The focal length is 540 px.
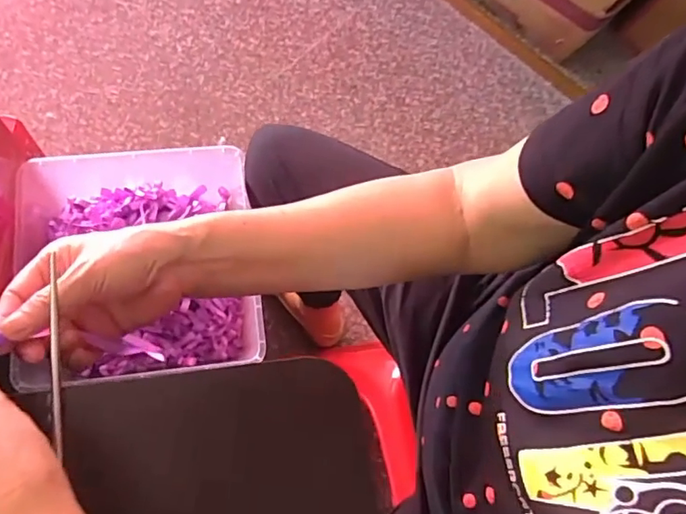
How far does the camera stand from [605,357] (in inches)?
10.42

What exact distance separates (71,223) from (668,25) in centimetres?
154.3

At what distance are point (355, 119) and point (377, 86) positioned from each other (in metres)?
0.114

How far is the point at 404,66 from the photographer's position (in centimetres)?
136.9

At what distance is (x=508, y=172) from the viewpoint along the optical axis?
352mm

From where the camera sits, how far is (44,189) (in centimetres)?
72.0

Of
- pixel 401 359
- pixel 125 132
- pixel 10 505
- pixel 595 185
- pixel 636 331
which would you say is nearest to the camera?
pixel 10 505

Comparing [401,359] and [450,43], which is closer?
[401,359]

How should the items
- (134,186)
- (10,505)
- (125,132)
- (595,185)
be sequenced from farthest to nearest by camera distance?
(125,132)
(134,186)
(595,185)
(10,505)

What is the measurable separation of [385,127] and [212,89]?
42.1 cm

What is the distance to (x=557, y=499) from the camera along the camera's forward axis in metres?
0.274

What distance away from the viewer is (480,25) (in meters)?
1.490

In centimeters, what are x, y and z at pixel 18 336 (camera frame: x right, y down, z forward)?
(-18.8, 4.6, 29.1)

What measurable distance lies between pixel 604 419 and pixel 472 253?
0.539 feet

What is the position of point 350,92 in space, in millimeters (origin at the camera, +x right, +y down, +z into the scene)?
(12, -400, 1311)

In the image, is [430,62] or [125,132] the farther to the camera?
[430,62]

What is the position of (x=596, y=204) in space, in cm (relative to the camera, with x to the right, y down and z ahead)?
(12.9, -2.8, 29.9)

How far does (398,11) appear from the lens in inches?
56.34

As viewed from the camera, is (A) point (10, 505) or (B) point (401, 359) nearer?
(A) point (10, 505)

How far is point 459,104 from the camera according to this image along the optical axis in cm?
138.9

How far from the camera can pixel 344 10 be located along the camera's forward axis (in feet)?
4.585

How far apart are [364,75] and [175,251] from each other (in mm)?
1102

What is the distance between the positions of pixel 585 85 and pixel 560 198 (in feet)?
4.498
